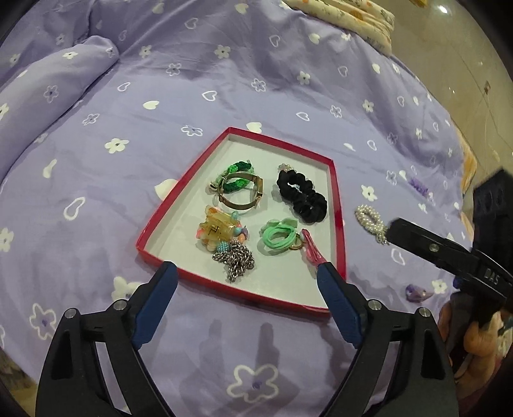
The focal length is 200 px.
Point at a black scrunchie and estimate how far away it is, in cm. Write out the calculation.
Pixel: (310, 204)
Edges: (281, 171), (323, 219)
Size in pixels = sqrt((323 - 281)**2 + (219 - 171)**2) = 64 px
Actual size ~ 9.1 cm
Depth = focal length * actual size / size in pixels = 200 * 9.1 / 64 = 28.4 cm
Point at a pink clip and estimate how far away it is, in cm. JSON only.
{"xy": [314, 255], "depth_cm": 21.3}
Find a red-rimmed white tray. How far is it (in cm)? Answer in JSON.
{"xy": [282, 280], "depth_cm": 19.9}
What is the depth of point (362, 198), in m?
0.34
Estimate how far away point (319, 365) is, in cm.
13.0
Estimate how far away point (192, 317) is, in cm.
15.2
